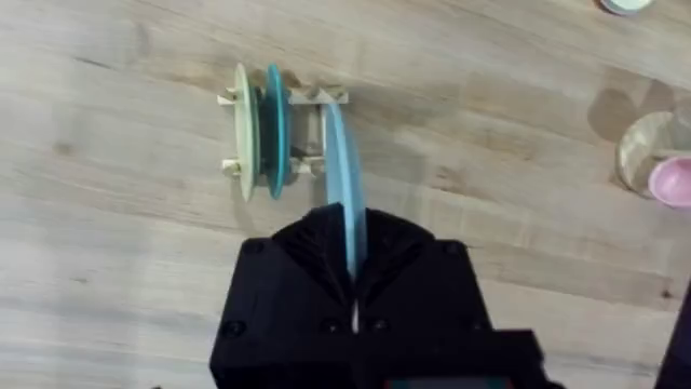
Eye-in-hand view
<question>distance from camera to the teal plate at x=274, y=129?</question>
<answer>30.1 centimetres</answer>
<question>Say the depth of pixel x=253, y=111.</question>
<answer>28.7 centimetres</answer>
<question>Can you estimate how far pixel x=228, y=211 is from the teal plate at x=274, y=129?</question>
<answer>14.3 centimetres</answer>
<question>Can you tell how far the rack at x=313, y=129 is from the camera?</question>
<answer>40.4 centimetres</answer>
<question>I want to know how far pixel x=327, y=23 is from the camera.</question>
<answer>39.4 centimetres</answer>
<question>Can you tell me which is farther away, pixel x=272, y=47 or pixel x=564, y=103?</question>
<answer>pixel x=564, y=103</answer>
<question>How far does the camera sit from pixel x=228, y=211?</question>
<answer>40.6 centimetres</answer>
<question>Depth to pixel x=427, y=132, please.</question>
<answer>42.8 centimetres</answer>
